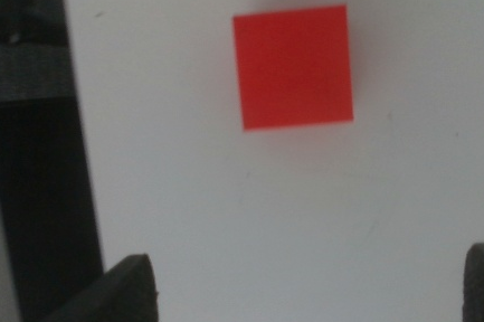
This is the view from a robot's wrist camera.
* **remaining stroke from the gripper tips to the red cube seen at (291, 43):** 116 millimeters.
